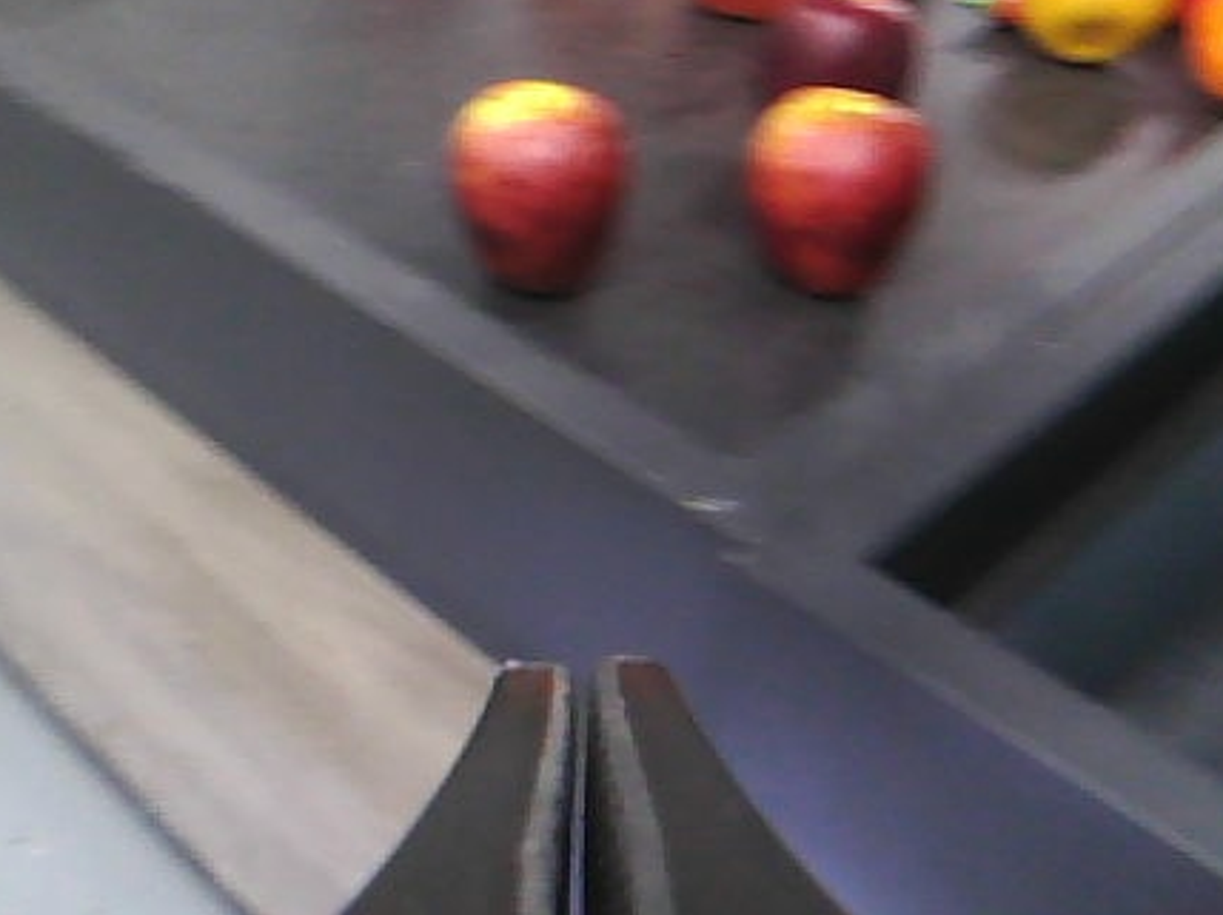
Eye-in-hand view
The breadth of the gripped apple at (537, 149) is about 7.0 centimeters.
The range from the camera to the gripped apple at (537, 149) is 55.8 centimeters.
